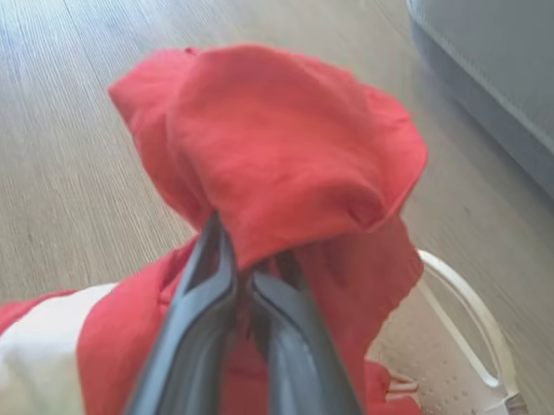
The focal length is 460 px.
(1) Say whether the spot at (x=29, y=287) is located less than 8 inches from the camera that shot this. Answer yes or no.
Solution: no
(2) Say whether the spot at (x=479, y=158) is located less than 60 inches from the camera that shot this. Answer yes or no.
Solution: yes
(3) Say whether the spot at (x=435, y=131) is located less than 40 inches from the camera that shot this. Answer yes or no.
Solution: yes
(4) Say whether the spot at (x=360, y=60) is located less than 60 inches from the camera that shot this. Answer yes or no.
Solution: yes
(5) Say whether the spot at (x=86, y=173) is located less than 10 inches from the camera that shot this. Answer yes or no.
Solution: no
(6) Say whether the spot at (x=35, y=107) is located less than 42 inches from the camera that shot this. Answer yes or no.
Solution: yes
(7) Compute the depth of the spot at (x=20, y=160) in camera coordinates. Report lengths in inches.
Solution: 23.9
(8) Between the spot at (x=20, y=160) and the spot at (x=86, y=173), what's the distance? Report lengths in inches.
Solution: 4.0
